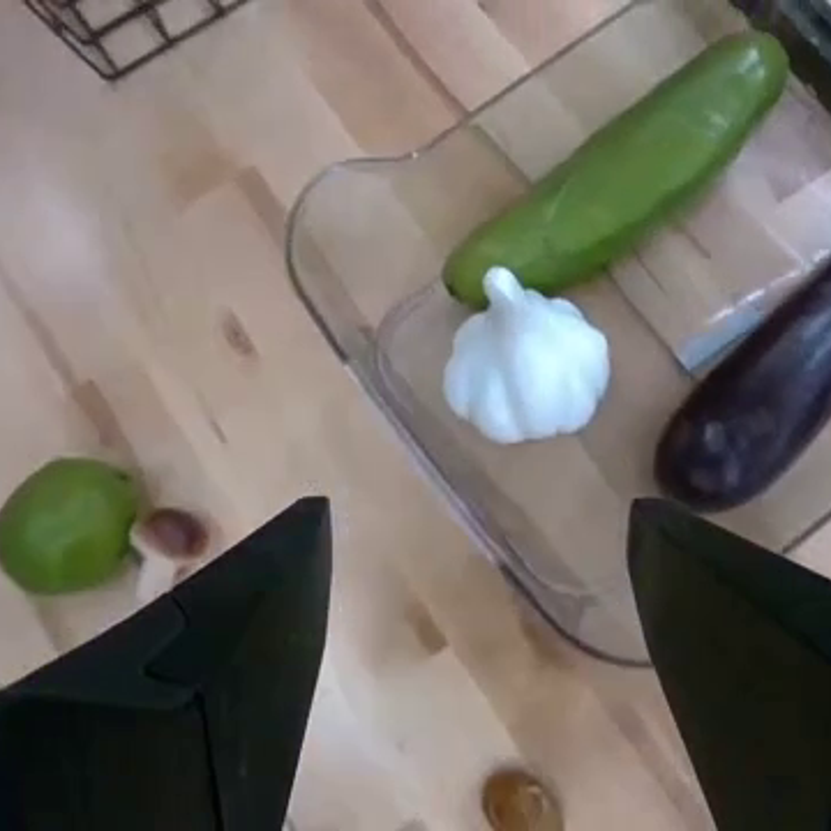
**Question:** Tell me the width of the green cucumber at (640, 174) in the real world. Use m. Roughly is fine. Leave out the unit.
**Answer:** 0.04

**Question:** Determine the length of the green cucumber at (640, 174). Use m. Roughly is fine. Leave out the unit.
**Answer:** 0.16

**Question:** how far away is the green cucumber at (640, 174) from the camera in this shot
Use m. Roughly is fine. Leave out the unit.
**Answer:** 0.28

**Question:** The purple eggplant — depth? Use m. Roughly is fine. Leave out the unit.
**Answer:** 0.26

